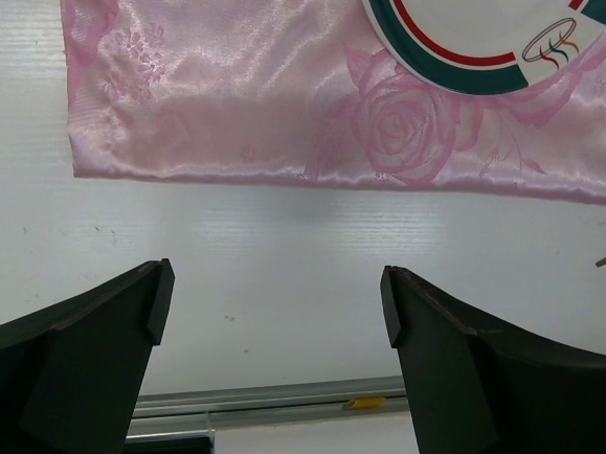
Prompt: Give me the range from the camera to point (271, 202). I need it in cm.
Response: 32cm

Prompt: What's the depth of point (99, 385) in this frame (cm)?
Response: 10cm

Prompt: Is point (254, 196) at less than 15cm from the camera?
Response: nope

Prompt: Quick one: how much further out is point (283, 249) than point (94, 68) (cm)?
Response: 9cm

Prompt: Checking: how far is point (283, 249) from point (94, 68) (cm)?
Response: 19cm

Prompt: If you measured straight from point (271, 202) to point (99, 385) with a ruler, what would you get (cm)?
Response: 23cm

